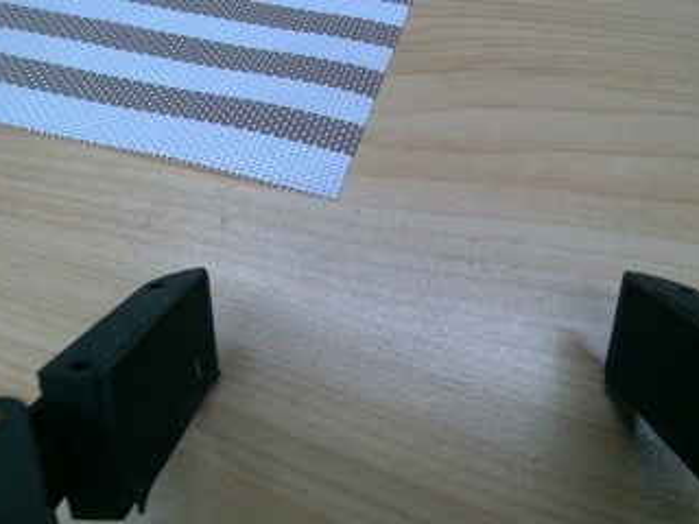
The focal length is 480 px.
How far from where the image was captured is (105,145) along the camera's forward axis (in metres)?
0.133

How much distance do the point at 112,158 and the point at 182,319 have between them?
75mm

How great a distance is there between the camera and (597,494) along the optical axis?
89 mm

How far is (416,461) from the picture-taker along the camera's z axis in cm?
9.2

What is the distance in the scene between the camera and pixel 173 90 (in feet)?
0.466

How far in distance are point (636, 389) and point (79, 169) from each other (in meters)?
0.141

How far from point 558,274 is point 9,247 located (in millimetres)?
134

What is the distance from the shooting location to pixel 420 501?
0.292 feet

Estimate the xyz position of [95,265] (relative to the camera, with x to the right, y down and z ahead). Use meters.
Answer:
(-0.061, 0.001, 0.116)

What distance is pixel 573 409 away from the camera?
9.6 cm

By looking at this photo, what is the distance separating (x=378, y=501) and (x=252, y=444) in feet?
0.089

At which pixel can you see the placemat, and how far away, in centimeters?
(178,88), 14.2 centimeters

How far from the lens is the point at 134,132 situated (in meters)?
0.135

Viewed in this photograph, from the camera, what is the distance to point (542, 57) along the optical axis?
0.483 feet

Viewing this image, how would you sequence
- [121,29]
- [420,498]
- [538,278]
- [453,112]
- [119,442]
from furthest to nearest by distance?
[121,29] > [453,112] > [538,278] > [420,498] > [119,442]

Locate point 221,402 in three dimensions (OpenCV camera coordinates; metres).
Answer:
(-0.026, 0.029, 0.099)

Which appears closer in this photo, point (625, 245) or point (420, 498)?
point (420, 498)

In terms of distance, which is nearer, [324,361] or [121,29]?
[324,361]
